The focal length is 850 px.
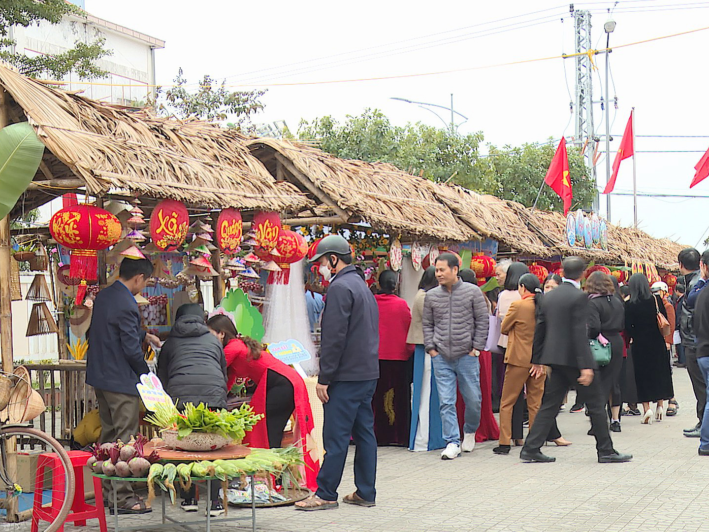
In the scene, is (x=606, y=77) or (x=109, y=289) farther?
(x=606, y=77)

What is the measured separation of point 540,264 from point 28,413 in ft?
45.3

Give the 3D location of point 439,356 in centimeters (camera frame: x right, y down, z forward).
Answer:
(91, 97, 916)

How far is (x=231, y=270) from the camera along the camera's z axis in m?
8.76

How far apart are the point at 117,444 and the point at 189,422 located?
526mm

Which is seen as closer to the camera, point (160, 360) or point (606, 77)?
point (160, 360)

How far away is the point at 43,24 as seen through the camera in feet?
101

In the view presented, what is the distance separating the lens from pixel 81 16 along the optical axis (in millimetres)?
28556

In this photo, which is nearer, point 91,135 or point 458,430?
point 91,135

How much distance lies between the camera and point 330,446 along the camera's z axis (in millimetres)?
6586

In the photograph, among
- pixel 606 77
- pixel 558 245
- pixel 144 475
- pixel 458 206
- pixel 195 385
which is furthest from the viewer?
pixel 606 77

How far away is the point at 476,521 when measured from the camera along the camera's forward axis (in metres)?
6.28

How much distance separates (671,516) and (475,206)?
28.5 feet

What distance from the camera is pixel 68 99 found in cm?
713

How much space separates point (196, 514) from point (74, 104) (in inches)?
139

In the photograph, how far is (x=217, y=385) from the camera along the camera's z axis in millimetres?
6383

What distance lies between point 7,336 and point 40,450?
112cm

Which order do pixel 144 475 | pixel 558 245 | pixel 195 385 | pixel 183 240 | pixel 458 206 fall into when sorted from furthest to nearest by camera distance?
pixel 558 245 → pixel 458 206 → pixel 183 240 → pixel 195 385 → pixel 144 475

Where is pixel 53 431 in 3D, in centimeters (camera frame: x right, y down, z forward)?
(-276, 152, 771)

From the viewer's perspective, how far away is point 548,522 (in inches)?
247

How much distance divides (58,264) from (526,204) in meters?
20.5

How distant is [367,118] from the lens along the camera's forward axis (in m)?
23.6

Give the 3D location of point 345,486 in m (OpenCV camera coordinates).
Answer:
(-0.08, 1.97, 7.64)
